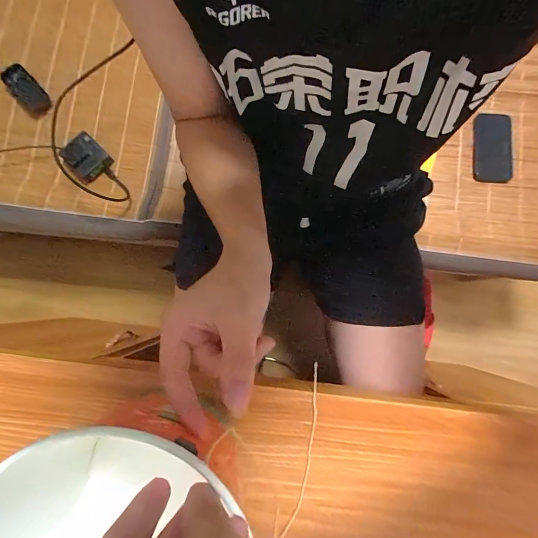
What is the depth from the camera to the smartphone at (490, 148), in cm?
69.3
